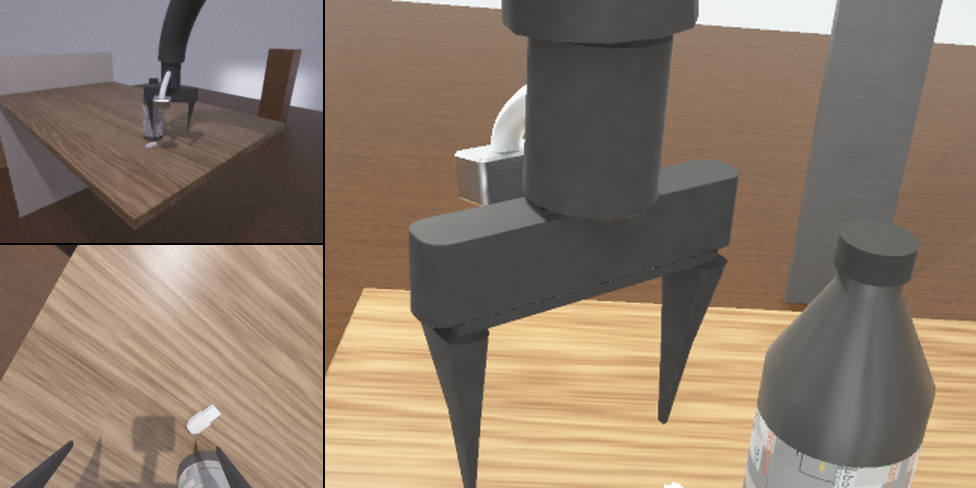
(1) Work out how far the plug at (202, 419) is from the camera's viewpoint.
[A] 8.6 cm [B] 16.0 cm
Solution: B
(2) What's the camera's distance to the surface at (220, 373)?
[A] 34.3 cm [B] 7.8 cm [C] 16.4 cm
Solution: C
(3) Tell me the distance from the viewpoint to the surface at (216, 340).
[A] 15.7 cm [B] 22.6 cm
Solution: A
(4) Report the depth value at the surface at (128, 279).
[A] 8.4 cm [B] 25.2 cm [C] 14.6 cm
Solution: C
